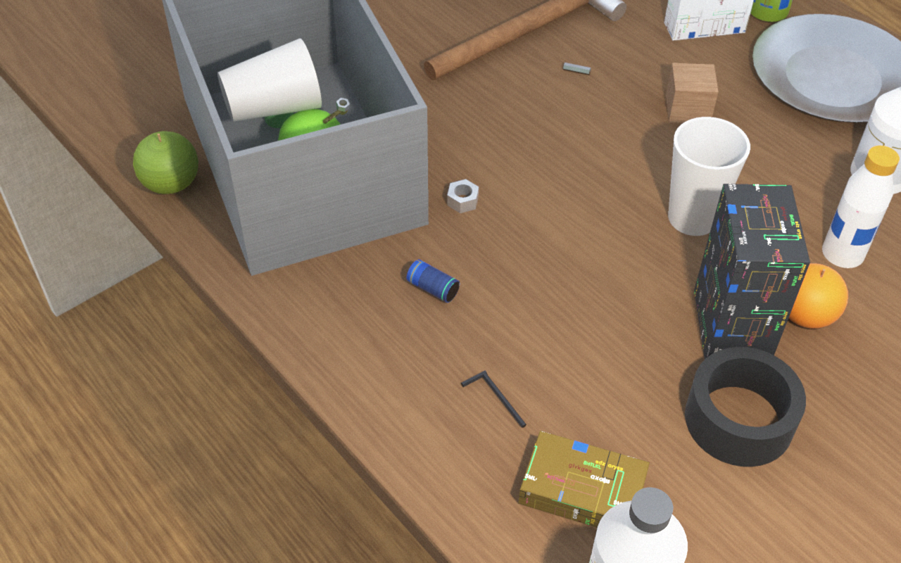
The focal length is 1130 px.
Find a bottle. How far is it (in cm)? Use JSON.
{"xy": [861, 208], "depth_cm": 113.2}
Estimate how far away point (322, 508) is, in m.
1.833
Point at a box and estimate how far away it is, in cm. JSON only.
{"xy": [578, 479], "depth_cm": 100.2}
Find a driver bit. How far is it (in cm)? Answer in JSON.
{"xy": [576, 68], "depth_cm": 139.3}
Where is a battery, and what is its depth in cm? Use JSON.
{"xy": [433, 281], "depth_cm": 115.2}
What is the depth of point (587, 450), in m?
1.021
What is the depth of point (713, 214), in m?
1.199
